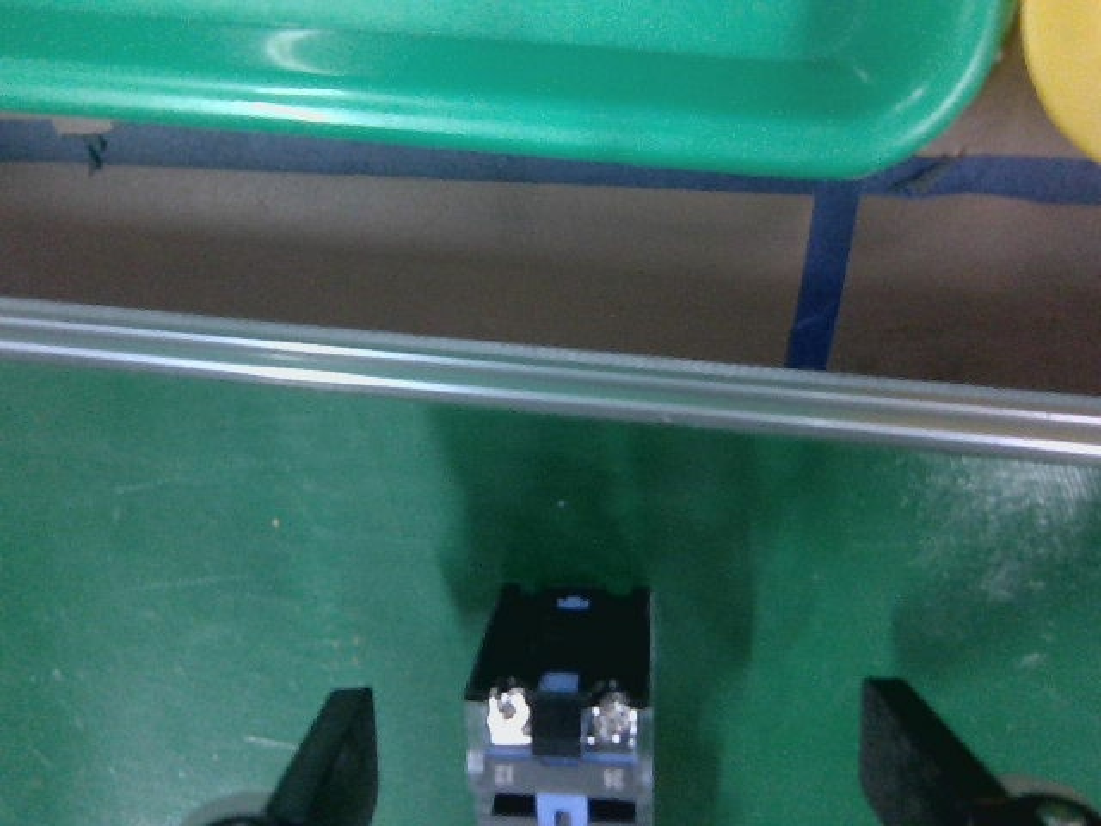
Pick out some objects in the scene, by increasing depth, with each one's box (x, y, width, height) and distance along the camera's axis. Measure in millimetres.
green plastic tray: [0, 301, 1101, 525], 155 mm
green plastic tray: [0, 0, 1012, 177], 161 mm

